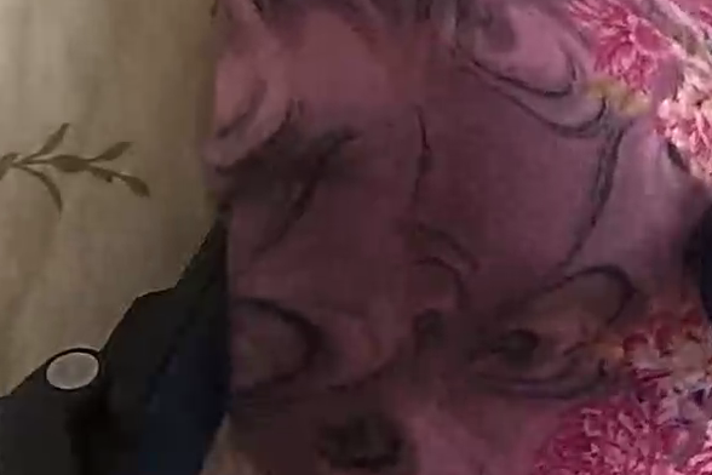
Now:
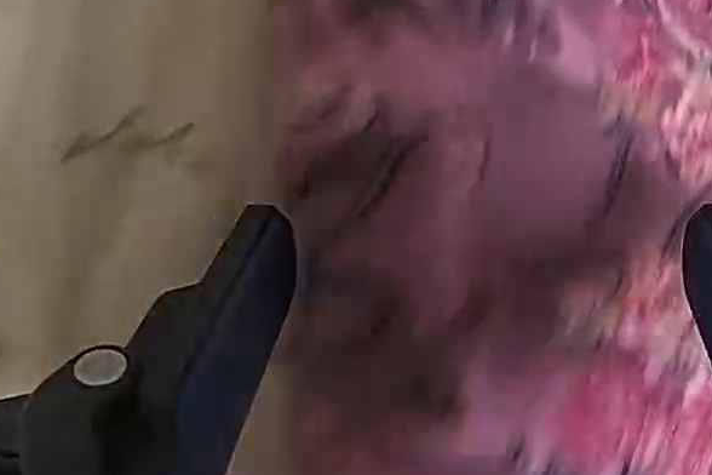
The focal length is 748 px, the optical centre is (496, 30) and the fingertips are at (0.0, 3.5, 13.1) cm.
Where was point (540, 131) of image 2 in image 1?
[494, 133]
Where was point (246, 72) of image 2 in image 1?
[188, 80]
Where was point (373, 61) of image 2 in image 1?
[290, 58]
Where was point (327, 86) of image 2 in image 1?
[240, 88]
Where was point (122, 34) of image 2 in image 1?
[51, 45]
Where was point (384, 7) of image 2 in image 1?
out of view
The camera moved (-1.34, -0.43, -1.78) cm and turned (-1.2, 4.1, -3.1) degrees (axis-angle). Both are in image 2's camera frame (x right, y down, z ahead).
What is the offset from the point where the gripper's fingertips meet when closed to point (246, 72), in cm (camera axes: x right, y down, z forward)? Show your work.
Same point in image 1: (188, 80)
Lens distortion: large, but it has little effect on this depth
With the camera's turn undone = (188, 80) rotated by (1.2, -4.1, 3.1) degrees = (122, 47)
Parallax in x = 122 − 246 = -124 px
Pixels from centre = 122 − 496 = -374 px
Depth = (focal length × move right − pixels from centre × move ahead) ÷ parallax = (748 × (-1.34) − (-374) × (-1.78)) ÷ (-124) = (-1002.32 − 665.72) ÷ (-124) = -1668.04 ÷ (-124) = 13.5 cm
Right of the camera ≈ -4.7 cm
Down from the camera ≈ 0.8 cm
From the fingertips = (right, down, depth) − fingertips = (-4.7, 0.8, 13.5) − (0.0, 3.5, 13.1) = (-4.7, -2.7, 0.4) cm
Is that point where the fingertips would close? no
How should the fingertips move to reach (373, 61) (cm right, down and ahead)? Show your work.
Same point in image 1: (290, 58)
Lens distortion: small
With the camera's turn undone = (290, 58) rotated by (1.2, -4.1, 3.1) degrees = (230, 30)
Parallax in x = 230 − 373 = -143 px
Pixels from centre = 230 − 496 = -266 px
Depth = (focal length × move right − pixels from centre × move ahead) ÷ parallax = (748 × (-1.34) − (-266) × (-1.78)) ÷ (-143) = (-1002.32 − 473.48) ÷ (-143) = -1475.8 ÷ (-143) = 10.3 cm
Right of the camera = (x − centre x) × depth ÷ focal length = (373 − 496) × 10.3 ÷ 748 = -1.7 cm
Down from the camera = (y − centre y) × depth ÷ focal length = (61 − 30) × 10.3 ÷ 748 = 0.4 cm
From the fingertips = (right, down, depth) − fingertips = (-1.7, 0.4, 10.3) − (0.0, 3.5, 13.1) = (-1.7, -3.1, -2.8) cm
Is that point where the fingertips would close? no
